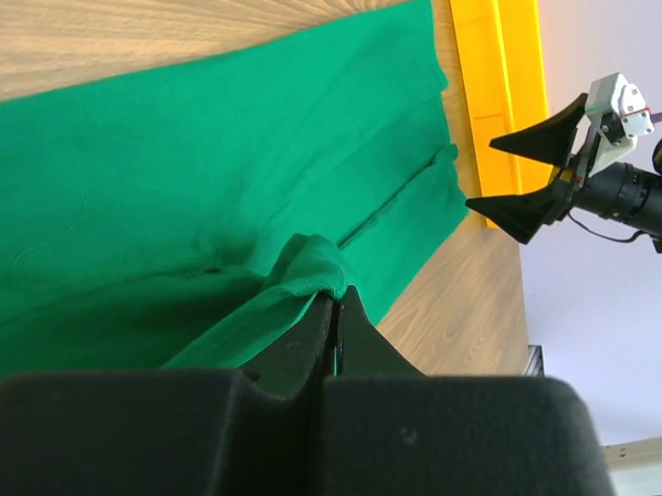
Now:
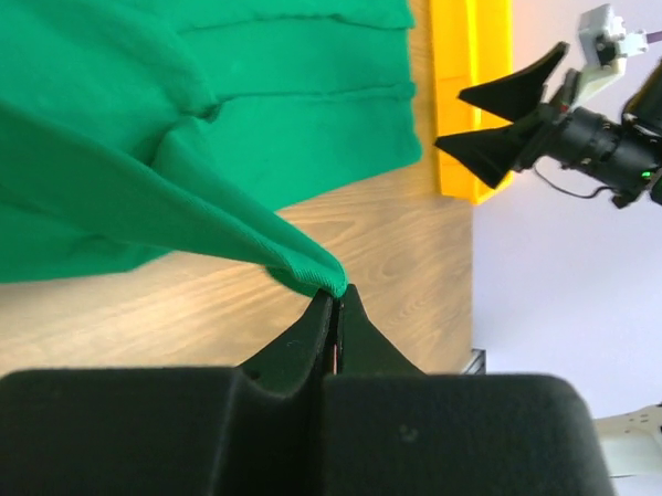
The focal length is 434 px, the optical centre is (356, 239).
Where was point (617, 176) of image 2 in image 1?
moved
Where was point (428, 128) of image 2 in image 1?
[469, 171]
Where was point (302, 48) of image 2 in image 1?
[354, 180]
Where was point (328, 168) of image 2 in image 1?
[392, 278]
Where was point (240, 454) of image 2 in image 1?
on the gripper
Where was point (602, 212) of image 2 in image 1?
hidden
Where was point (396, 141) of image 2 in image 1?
[445, 210]
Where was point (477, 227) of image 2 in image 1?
hidden
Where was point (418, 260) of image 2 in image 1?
[475, 302]
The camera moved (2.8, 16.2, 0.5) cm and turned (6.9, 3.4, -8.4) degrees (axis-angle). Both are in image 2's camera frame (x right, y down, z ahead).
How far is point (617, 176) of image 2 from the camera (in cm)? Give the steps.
In image 1: it moved, so can't triangulate
Depth by eye: about 42.6 cm
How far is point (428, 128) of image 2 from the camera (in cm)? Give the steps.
In image 1: (469, 171)
Lens distortion: small
Corrected for the turn = (469, 171) rotated by (-6.9, -3.4, 8.4) degrees = (446, 239)
Disparity in y = 239 - 128 = 111 px
Pixels from centre = 239 - 239 = 0 px
Depth = (focal length * move down - pixels from centre * move ahead) / disparity = (434 * 16.2 - 0 * 0.5) / 111 = (7030.8 - 0) / 111 = 7030.8 / 111 = 63.3 cm
